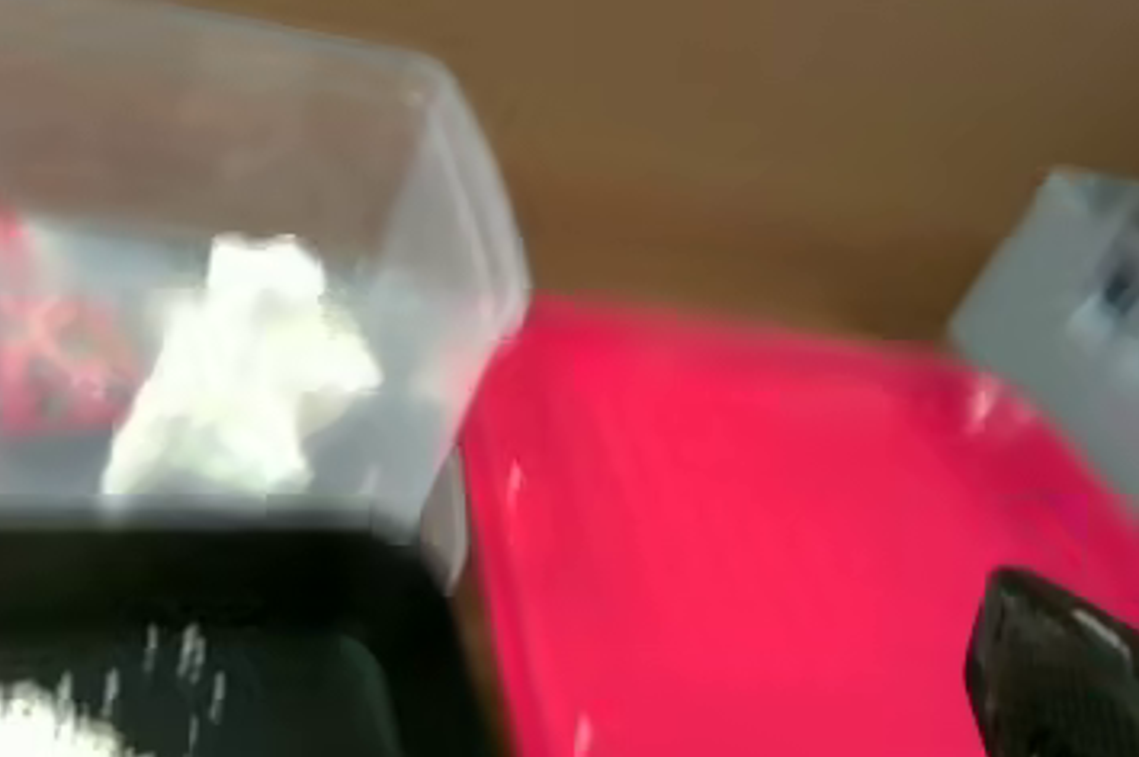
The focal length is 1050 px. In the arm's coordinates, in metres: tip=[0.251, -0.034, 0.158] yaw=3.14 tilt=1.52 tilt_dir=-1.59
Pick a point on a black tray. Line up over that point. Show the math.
Black tray: pixel (338, 736)
Spot straight below the gripper: below the image
Offset right in the image ≈ 0.010 m
Offset up in the image ≈ 0.108 m
Image right, in the arm's axes = (cos(yaw), sin(yaw)) = (cos(3.14), sin(3.14)) = (-1.000, 0.002)
Image up, in the arm's axes = (-sin(yaw), cos(yaw)) = (-0.002, -1.000)
Move = offset right · image right + offset up · image up = 0.010 · (-1.000, 0.002) + 0.108 · (-0.002, -1.000) = (-0.010, -0.108) m
Target = tip + move = (0.251, -0.034) + (-0.010, -0.108) = (0.241, -0.142) m
Distance to move = √((-0.010)² + (-0.108)²) = 0.108 m
Already lined up (within 0.02 m)? 0.108 ≥ 0.02, so no
